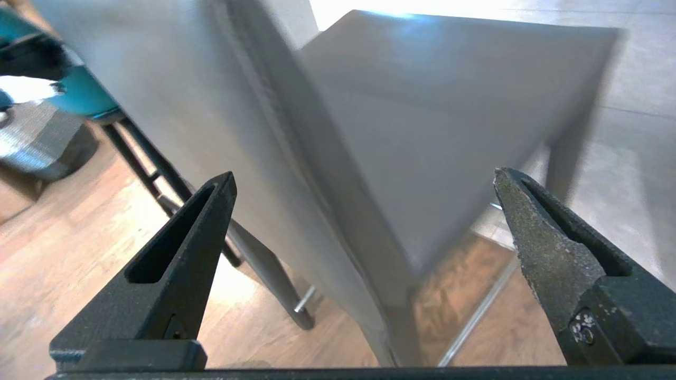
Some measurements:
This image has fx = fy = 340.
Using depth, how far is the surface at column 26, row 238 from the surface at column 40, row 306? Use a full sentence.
The distance separating the surface at column 26, row 238 and the surface at column 40, row 306 is roughly 48.3 cm.

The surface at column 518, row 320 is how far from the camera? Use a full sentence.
Along the camera's viewing axis, the surface at column 518, row 320 is 72.0 cm out.

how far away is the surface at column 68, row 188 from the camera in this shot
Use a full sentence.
In camera coordinates, the surface at column 68, row 188 has a depth of 167.4 cm.

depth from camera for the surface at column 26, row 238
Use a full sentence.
In camera coordinates, the surface at column 26, row 238 has a depth of 151.4 cm.

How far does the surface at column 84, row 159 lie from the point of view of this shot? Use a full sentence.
Along the camera's viewing axis, the surface at column 84, row 159 is 177.8 cm out.

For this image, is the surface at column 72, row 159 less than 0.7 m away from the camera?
no

